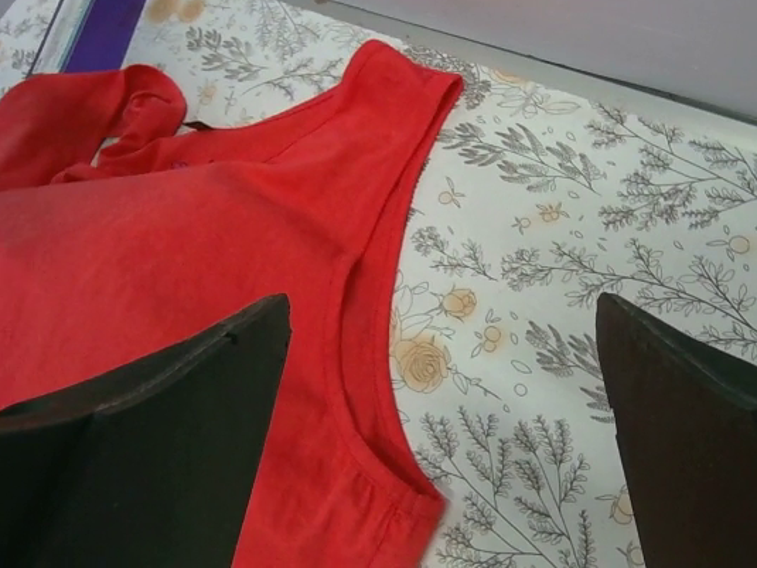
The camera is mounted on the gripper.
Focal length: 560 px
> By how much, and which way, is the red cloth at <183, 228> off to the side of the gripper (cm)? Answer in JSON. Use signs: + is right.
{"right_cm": -16.6}
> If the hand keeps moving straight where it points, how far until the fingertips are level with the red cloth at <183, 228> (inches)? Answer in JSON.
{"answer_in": 5.8}
